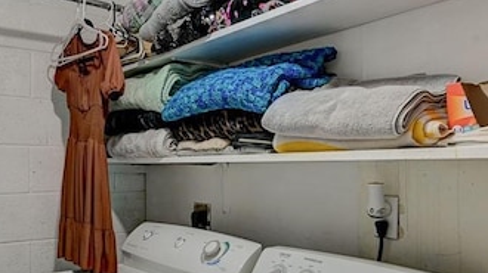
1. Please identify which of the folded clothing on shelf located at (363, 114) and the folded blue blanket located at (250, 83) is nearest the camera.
the folded clothing on shelf
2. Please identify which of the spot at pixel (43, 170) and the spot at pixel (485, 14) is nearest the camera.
the spot at pixel (485, 14)
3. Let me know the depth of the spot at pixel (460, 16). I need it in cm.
108.7 cm
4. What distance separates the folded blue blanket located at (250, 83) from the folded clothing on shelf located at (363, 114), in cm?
30.5 cm
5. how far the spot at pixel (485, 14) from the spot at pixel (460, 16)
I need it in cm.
4.7 cm
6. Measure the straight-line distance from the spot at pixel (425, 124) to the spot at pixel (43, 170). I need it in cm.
120.4 cm
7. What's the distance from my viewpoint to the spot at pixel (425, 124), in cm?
95.2 cm
